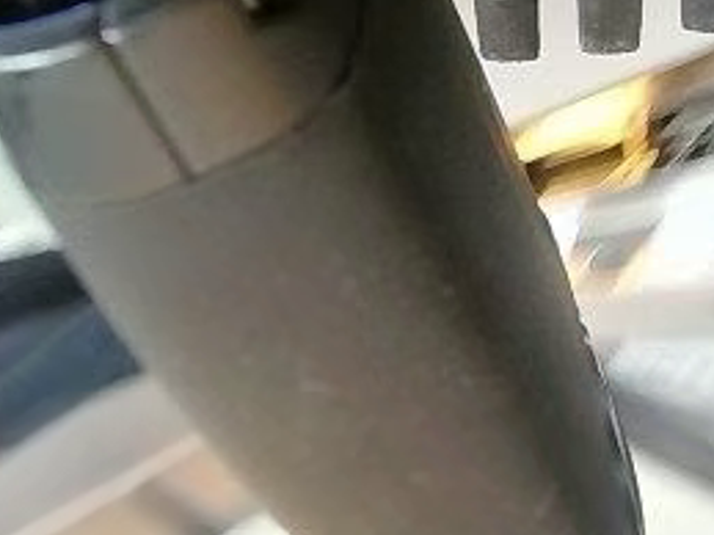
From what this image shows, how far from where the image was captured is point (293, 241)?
0.06 m

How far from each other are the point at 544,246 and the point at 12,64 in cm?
4.4

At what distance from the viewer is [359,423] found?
7.3cm

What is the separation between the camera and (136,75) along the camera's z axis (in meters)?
0.05

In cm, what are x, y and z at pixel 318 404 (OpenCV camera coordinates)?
(-0.3, 1.1, 7.2)

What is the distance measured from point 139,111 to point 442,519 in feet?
0.16

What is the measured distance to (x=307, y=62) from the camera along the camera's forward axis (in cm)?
5.2

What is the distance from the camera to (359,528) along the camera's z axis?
0.277 feet

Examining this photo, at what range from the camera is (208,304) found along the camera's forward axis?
2.60 inches

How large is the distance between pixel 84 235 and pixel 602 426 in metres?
0.05

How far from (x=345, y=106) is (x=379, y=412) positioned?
2.8cm

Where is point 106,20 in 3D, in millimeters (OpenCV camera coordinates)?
(-14, -15, 52)

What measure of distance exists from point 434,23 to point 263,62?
14 millimetres

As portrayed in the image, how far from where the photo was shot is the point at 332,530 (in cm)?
8.6

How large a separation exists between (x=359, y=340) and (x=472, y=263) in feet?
0.04

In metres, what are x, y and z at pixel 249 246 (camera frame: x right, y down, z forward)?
(-0.007, -0.002, 0.061)

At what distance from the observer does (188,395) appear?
0.250ft

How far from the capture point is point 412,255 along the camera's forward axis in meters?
0.06
